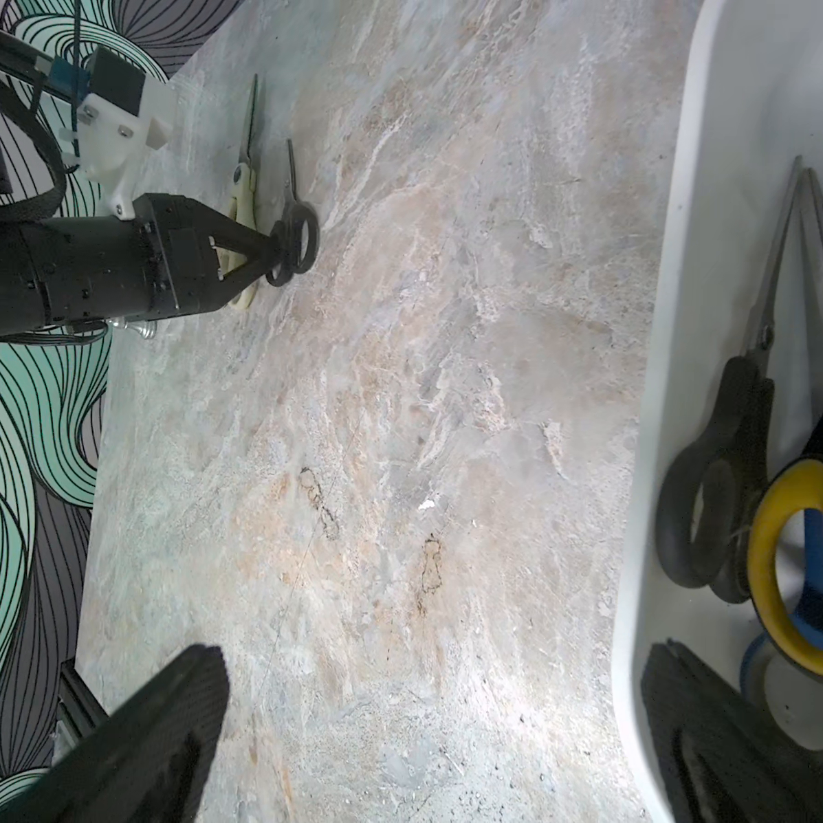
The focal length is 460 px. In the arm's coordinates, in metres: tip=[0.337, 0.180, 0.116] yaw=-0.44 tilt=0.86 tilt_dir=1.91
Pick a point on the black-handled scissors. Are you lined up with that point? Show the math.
Black-handled scissors: at (714, 483)
Where the gripper would land if lowered vertically: (612, 567)
Offset right in the image ≈ 0.043 m
Offset up in the image ≈ 0.035 m
Image right, in the arm's axes = (cos(yaw), sin(yaw)) = (cos(-0.44), sin(-0.44)) = (0.905, -0.426)
Image up, in the arm's axes = (-sin(yaw), cos(yaw)) = (0.426, 0.905)
Move = offset right · image right + offset up · image up = 0.043 · (0.905, -0.426) + 0.035 · (0.426, 0.905) = (0.054, 0.013) m
Target = tip + move = (0.337, 0.180) + (0.054, 0.013) = (0.391, 0.193) m
Distance to move = √(0.054² + 0.013²) = 0.056 m
Lined up (within 0.02 m)? 0.056 ≥ 0.02, so no
